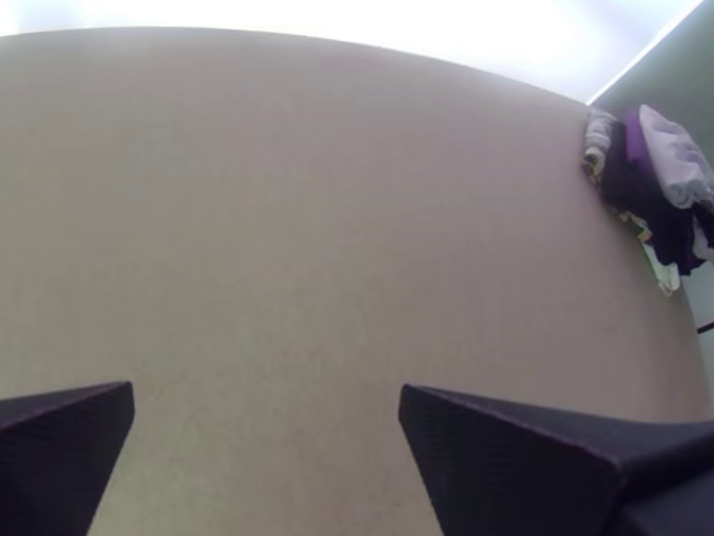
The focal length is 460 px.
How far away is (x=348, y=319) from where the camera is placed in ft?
1.185

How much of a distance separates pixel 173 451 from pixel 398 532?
0.598ft

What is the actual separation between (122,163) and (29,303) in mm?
137

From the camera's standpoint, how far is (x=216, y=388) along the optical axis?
294mm

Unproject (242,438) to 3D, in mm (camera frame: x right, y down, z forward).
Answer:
(-75, 117, 288)

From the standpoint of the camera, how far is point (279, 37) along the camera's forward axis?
46.6 centimetres

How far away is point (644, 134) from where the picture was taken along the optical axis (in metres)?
0.616

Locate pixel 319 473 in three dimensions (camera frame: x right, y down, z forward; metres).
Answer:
(-0.022, 0.146, 0.303)

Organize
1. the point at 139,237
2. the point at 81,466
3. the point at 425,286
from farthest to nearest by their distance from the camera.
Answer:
the point at 425,286, the point at 139,237, the point at 81,466

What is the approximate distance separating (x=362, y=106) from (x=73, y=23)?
458 millimetres

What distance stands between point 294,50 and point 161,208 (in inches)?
10.04

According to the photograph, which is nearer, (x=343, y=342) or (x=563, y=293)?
(x=343, y=342)

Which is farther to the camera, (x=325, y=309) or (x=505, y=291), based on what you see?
(x=505, y=291)

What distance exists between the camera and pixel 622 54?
0.959m

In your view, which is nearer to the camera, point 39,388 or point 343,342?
point 39,388

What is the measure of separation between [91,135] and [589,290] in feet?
1.895

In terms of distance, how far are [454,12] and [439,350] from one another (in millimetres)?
656

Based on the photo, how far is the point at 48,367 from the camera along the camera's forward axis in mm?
244

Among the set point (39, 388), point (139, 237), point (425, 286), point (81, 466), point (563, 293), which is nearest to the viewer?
point (81, 466)

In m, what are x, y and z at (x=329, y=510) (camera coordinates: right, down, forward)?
(-0.013, 0.173, 0.295)

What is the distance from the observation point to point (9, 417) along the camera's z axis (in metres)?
0.053

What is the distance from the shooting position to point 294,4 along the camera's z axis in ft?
2.084

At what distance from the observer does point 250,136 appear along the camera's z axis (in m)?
0.390
